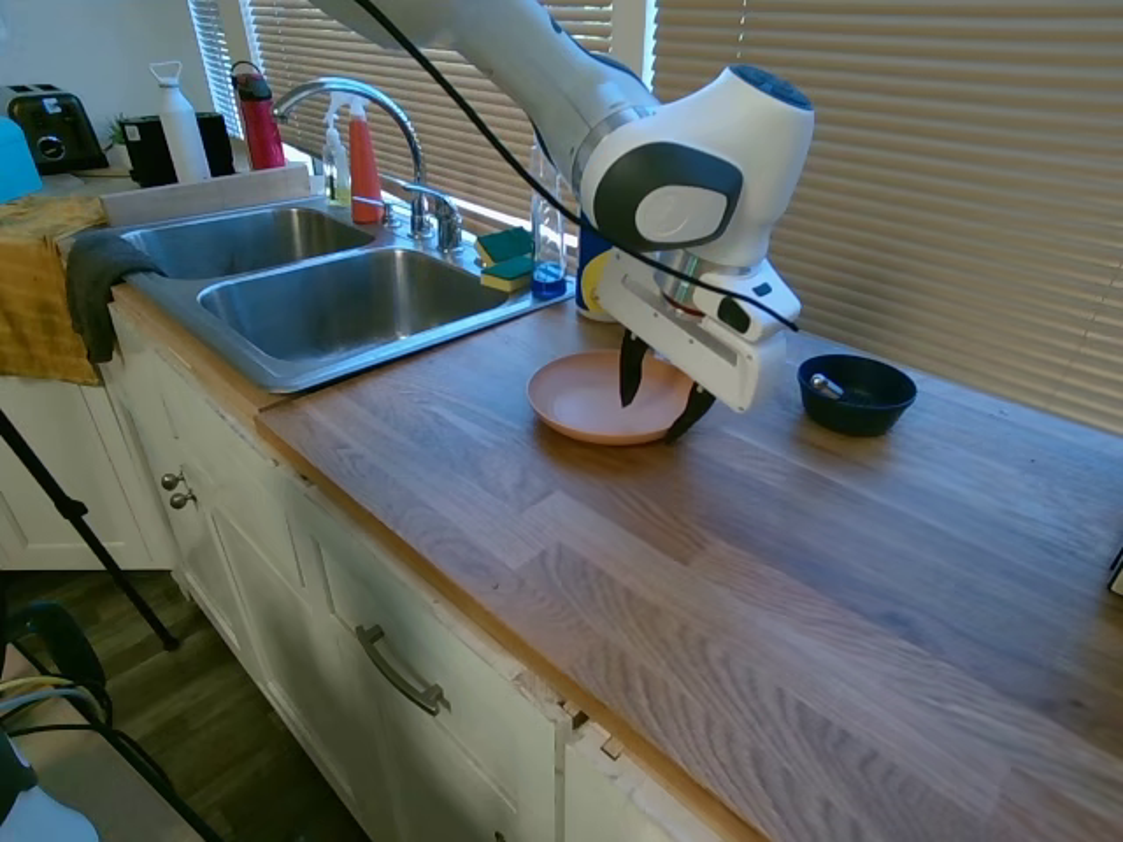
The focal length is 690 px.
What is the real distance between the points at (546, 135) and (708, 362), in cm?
23.3
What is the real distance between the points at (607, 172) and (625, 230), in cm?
4.1
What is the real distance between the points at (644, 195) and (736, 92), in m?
0.10
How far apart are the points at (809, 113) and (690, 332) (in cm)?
20.0
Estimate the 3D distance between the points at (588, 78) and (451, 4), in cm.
18.5
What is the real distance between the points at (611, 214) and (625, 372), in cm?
25.3
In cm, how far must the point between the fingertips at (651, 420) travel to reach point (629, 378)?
5.2
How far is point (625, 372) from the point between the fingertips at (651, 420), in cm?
5.8
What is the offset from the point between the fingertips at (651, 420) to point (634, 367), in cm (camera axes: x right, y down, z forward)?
-2.1, -5.3, -2.7
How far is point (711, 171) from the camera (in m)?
0.47
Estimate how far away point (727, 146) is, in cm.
47.6
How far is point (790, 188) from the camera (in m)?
0.51
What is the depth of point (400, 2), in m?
0.34
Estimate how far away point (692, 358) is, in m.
0.62
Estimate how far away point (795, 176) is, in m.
0.51
